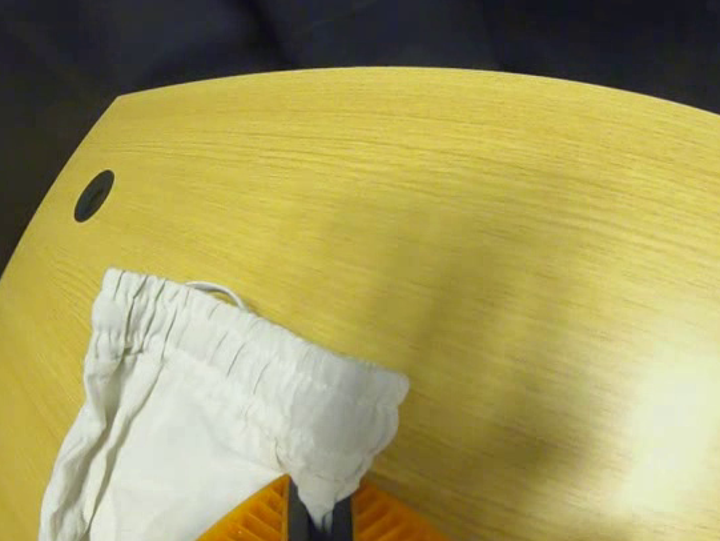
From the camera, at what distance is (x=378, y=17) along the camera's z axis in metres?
0.44

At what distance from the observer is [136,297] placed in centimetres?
16.9

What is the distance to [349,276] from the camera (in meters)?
0.17

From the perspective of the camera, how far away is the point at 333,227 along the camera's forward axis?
18.4 centimetres

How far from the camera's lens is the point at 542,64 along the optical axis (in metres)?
0.44

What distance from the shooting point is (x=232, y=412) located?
14.8 cm

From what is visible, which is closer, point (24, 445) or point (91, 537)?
point (91, 537)

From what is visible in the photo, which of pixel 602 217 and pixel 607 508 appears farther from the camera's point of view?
pixel 602 217

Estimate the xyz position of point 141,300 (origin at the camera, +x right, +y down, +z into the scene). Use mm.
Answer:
(-96, 14, 169)

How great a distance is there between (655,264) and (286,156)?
18.5 centimetres

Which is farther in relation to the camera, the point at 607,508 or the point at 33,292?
the point at 33,292

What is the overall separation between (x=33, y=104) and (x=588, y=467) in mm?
537

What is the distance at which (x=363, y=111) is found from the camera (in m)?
0.22

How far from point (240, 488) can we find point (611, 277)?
0.16 meters

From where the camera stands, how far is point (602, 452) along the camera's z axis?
10.2 cm

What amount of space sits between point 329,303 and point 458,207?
0.07 metres

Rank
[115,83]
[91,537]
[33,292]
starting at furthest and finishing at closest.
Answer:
[115,83]
[33,292]
[91,537]

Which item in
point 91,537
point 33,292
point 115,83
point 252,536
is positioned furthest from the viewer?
point 115,83

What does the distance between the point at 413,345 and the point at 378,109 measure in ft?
0.47

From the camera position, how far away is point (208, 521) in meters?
0.13

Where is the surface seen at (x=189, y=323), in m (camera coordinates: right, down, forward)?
(-0.071, 0.024, 0.166)

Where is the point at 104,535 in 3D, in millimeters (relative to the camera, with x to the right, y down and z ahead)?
(-116, 140, 135)

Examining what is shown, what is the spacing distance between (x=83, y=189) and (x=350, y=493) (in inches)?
14.32
